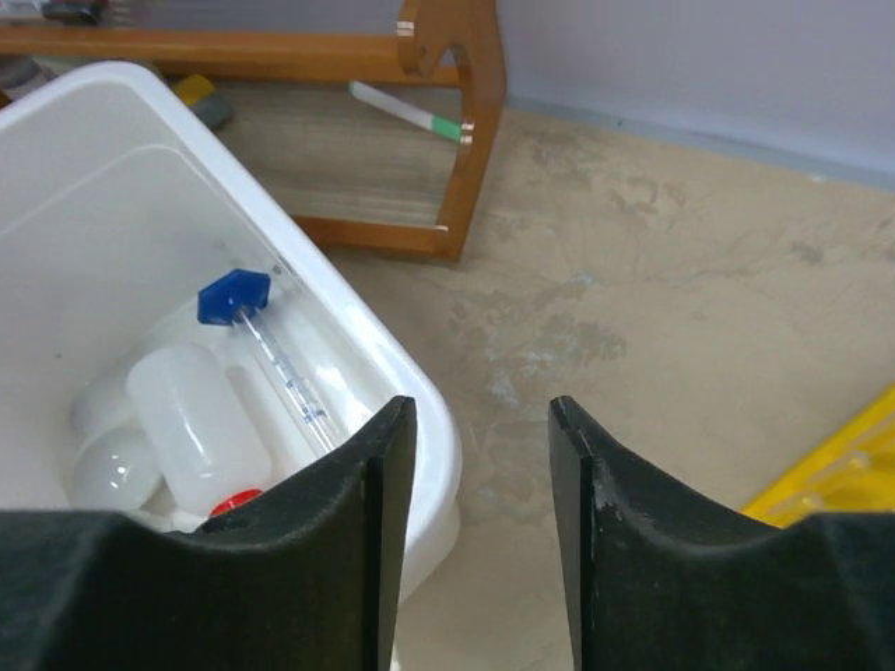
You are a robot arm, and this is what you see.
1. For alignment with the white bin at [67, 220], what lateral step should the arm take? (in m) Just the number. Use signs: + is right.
-0.258
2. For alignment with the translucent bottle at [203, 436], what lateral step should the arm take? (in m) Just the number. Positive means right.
-0.184
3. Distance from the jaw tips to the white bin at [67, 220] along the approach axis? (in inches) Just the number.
8.3
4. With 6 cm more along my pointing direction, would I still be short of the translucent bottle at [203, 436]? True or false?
true
